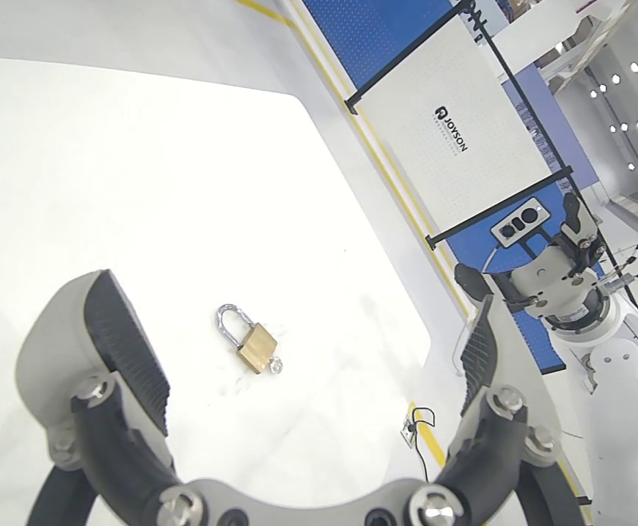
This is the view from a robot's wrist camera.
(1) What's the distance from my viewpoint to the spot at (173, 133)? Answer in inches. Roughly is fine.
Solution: ~16 inches
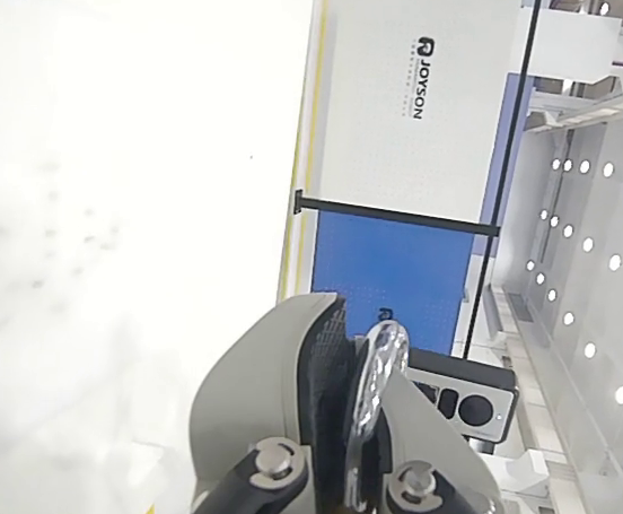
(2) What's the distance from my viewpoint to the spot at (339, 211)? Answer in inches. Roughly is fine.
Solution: ~127 inches
